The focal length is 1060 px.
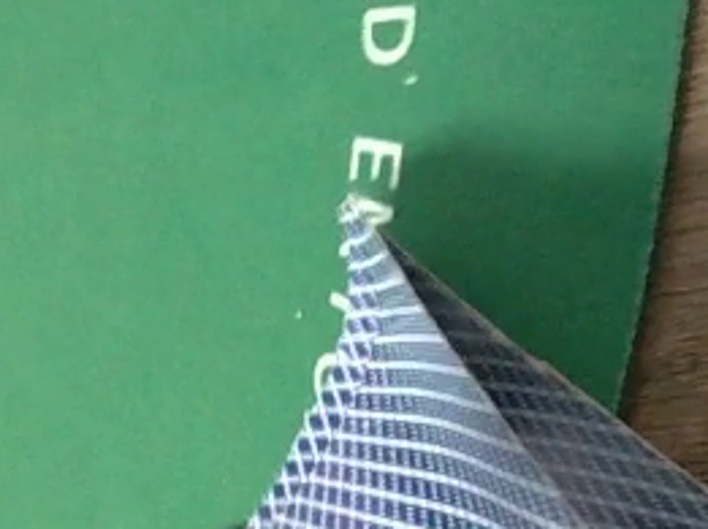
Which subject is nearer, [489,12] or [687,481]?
[687,481]

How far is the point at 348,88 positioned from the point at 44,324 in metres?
0.108

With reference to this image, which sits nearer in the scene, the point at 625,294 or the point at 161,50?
the point at 625,294

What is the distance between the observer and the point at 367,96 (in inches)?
6.17

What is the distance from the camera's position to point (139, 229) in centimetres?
20.5

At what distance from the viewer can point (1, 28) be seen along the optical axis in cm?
24.9

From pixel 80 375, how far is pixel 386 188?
9.9 cm

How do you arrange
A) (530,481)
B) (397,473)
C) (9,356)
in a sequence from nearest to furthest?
(530,481), (397,473), (9,356)

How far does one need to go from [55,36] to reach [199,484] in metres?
0.101

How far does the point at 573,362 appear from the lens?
5.05 inches

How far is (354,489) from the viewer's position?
5.35 inches

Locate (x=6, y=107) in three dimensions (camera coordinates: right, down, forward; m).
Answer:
(-0.078, -0.035, 0.248)

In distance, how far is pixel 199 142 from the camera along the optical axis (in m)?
0.189

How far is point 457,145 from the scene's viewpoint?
5.63 inches

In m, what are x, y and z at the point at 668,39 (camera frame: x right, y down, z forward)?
(0.036, -0.025, 0.119)

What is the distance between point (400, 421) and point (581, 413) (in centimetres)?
2.3

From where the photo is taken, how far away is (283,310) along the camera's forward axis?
0.172 metres

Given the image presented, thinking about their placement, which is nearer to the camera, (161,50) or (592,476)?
(592,476)

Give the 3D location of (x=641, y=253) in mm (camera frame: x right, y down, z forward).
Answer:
(34, -1, 121)

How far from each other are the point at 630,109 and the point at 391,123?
0.132 feet

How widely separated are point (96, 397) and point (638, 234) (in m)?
0.133

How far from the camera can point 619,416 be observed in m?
0.124

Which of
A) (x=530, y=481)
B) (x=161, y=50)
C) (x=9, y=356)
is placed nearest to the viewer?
(x=530, y=481)
